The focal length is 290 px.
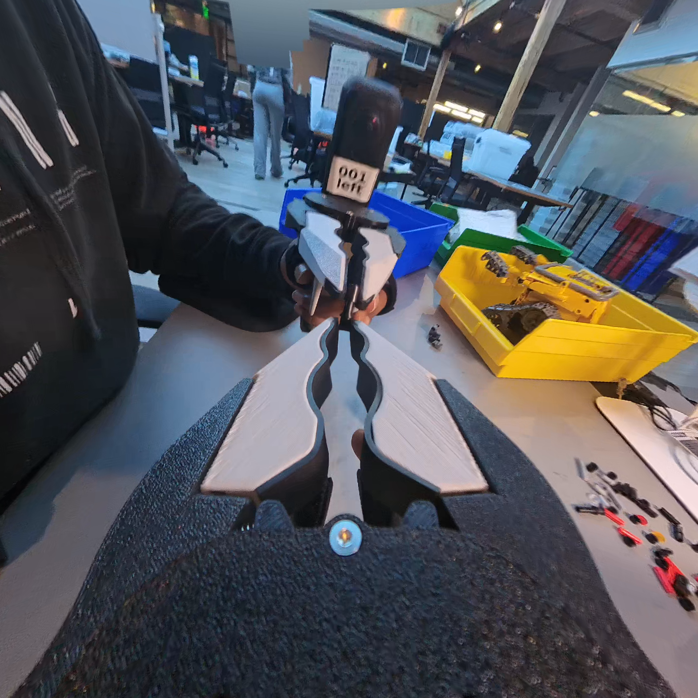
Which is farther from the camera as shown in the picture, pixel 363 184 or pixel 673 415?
pixel 673 415

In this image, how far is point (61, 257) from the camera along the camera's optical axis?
177 mm

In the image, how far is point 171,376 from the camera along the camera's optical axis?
0.27m

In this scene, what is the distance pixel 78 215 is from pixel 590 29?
25.130 feet

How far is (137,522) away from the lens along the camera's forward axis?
0.06m

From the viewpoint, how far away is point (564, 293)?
15.38 inches

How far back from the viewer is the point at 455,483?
0.07 m

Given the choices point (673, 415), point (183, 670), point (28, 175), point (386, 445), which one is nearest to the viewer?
point (183, 670)

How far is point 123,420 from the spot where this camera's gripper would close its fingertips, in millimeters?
199

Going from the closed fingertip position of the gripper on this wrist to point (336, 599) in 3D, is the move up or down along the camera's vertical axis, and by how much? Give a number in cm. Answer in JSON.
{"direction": "down", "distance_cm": 5.2}

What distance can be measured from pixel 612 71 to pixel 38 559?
730.4cm

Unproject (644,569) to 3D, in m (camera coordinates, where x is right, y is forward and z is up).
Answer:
(0.232, 0.230, -0.173)

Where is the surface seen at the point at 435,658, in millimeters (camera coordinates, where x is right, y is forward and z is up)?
(12, 39, -41)

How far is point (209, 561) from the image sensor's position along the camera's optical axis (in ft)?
0.16

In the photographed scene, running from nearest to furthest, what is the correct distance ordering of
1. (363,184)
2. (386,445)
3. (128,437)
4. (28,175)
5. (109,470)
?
1. (386,445)
2. (28,175)
3. (109,470)
4. (128,437)
5. (363,184)

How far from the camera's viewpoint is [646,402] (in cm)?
41.0

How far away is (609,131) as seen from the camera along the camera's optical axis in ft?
14.12

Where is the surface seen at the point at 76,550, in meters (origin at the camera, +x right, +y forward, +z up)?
(-0.150, 0.162, -0.111)

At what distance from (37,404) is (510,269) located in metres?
0.51

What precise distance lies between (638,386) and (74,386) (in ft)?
2.18

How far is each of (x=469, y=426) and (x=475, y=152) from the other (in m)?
4.63

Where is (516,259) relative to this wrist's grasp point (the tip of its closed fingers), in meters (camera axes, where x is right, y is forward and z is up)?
(0.288, 0.353, 0.140)

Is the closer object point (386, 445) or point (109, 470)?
point (386, 445)

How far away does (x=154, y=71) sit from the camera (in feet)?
7.88

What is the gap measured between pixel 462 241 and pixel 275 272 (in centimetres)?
45.9

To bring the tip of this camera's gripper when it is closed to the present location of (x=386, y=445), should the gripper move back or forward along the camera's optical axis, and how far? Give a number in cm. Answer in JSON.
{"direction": "back", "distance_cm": 8.0}
